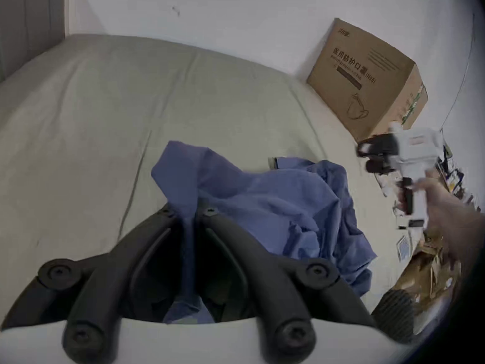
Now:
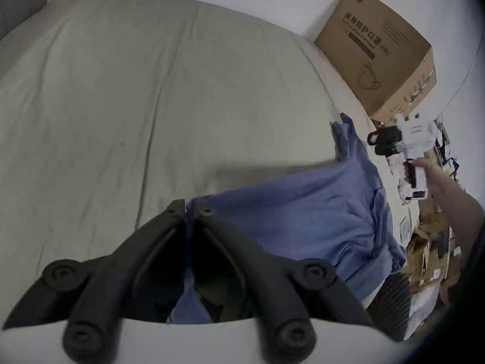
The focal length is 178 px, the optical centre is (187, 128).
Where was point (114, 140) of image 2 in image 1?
[114, 158]
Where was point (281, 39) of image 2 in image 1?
[272, 80]
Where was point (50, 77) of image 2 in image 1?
[66, 104]
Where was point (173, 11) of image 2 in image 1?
[173, 57]
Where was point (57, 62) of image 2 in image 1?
[72, 93]
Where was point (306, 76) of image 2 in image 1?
[292, 113]
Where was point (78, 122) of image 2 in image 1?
[86, 142]
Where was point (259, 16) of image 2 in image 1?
[253, 60]
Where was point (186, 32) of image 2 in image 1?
[182, 76]
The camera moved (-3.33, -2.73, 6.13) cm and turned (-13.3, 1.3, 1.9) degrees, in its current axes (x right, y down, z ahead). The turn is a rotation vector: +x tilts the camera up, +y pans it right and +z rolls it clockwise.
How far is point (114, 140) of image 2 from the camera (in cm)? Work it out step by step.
Same point in image 1: (114, 158)
Lens distortion: too large to triangulate
Estimated depth ≈ 22.7 cm
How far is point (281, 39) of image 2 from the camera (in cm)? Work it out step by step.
Same point in image 1: (272, 80)
Lens distortion: too large to triangulate
Estimated depth ≈ 63.8 cm
